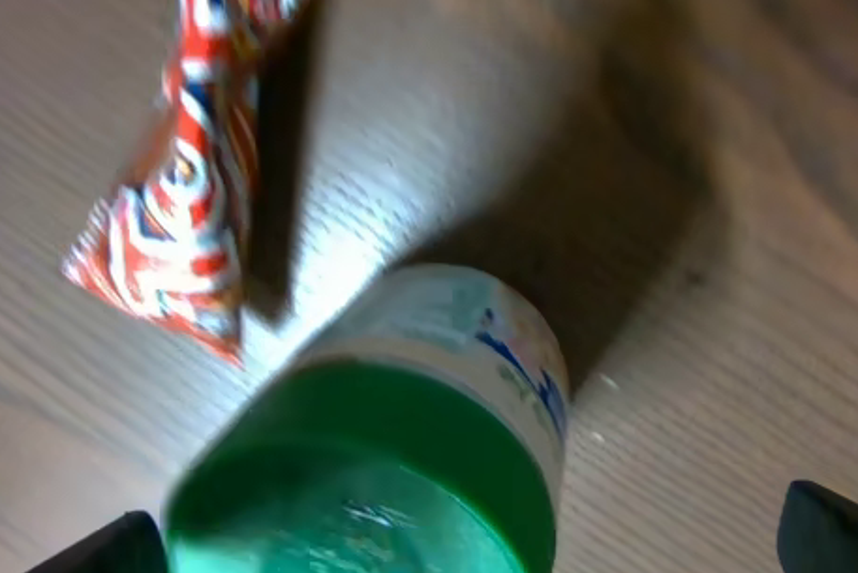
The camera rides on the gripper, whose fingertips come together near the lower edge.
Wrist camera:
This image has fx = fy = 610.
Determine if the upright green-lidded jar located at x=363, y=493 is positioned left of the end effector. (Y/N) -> Y
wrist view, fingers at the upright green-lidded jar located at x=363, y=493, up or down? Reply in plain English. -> Up, in the image.
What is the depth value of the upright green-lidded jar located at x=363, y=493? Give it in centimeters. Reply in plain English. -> Somewhere near 8.5 centimeters.
